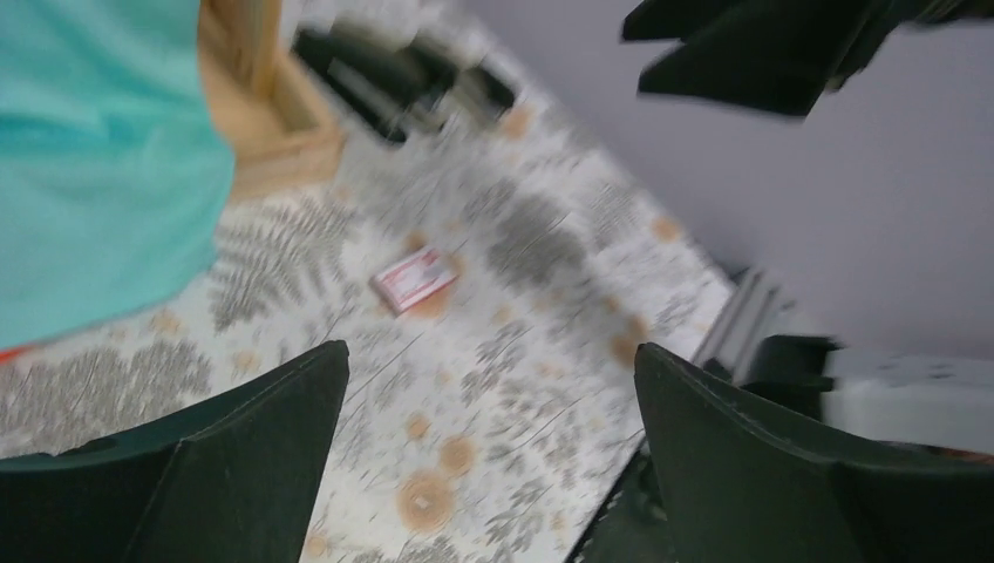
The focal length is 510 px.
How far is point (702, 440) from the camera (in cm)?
10.1
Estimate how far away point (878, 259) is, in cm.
61.9
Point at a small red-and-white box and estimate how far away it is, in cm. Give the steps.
Position in the image: (419, 276)
Opposite edges: (403, 260), (426, 298)
Size in pixels = √((426 − 403)² + (298 − 260)²) = 44 px
Actual size ≈ 4.0 cm
Depth = focal length × actual size ÷ size in pixels = 510 × 4.0 ÷ 44 = 46.4 cm
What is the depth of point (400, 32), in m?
0.623
